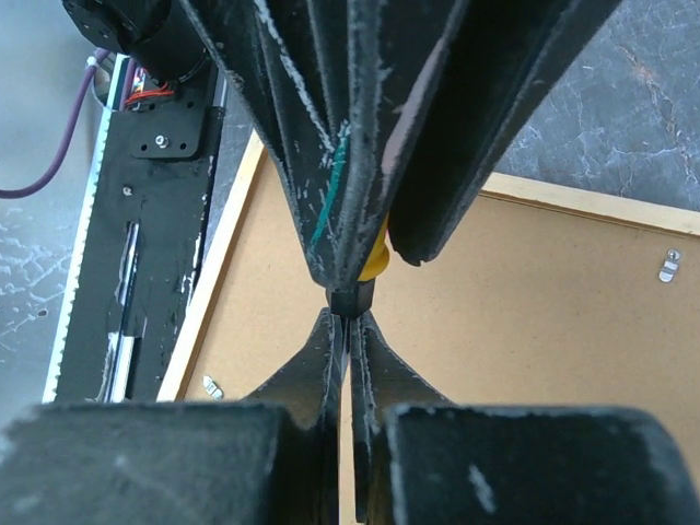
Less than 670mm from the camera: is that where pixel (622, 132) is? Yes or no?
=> Yes
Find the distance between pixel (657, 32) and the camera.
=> 339mm
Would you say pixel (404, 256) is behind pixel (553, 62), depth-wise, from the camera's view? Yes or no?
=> Yes
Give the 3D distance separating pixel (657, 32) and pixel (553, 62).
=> 357mm
